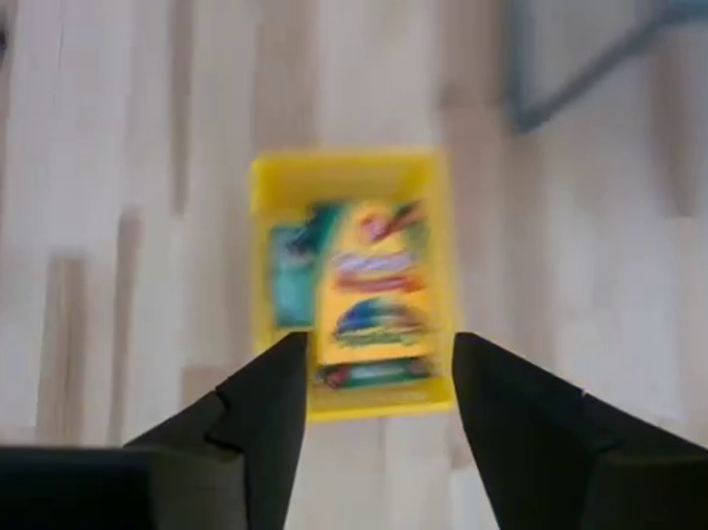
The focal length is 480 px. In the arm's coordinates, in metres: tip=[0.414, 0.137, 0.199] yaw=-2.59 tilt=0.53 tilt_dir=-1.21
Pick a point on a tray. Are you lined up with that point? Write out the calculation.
Tray: pixel (351, 173)
Spot straight below the gripper: (322, 348)
Offset right in the picture ≈ 0.017 m
Offset up in the picture ≈ 0.104 m
Picture right, in the arm's axes = (cos(yaw), sin(yaw)) = (cos(-2.59), sin(-2.59)) = (-0.852, -0.524)
Picture up, in the arm's axes = (-sin(yaw), cos(yaw)) = (0.524, -0.852)
Move = offset right × picture right + offset up × picture up = 0.017 × (-0.852, -0.524) + 0.104 × (0.524, -0.852) = (0.040, -0.098) m
Target = tip + move = (0.414, 0.137) + (0.040, -0.098) = (0.454, 0.039) m
Distance to move = √(0.040² + (-0.098)²) = 0.106 m
Lined up (within 0.02 m)? 0.106 ≥ 0.02, so no
